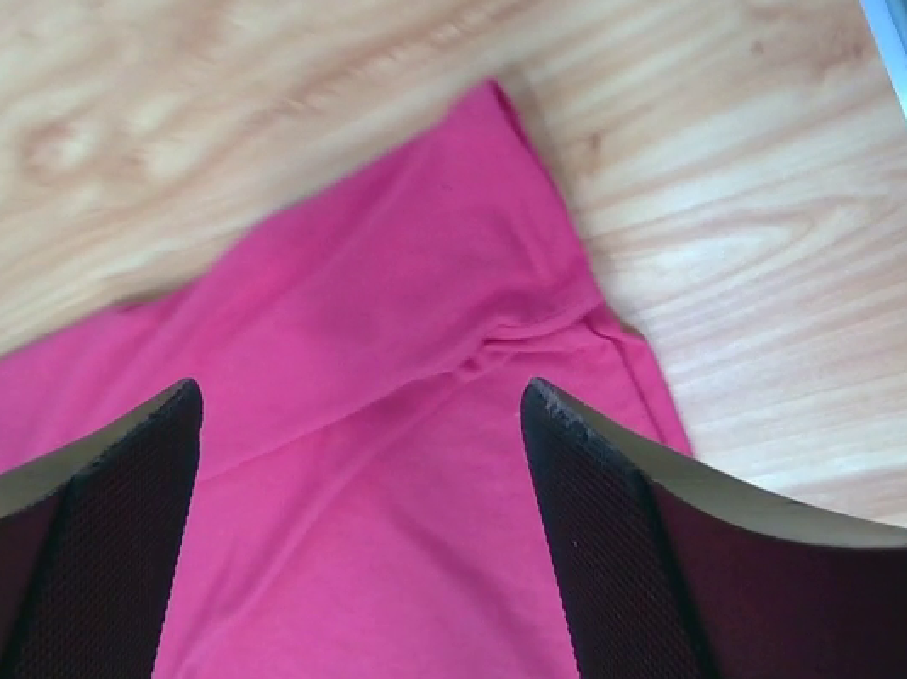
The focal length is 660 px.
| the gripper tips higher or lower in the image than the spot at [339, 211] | Lower. |
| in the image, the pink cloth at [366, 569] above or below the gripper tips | Below. |
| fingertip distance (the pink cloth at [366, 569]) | 224 millimetres. |
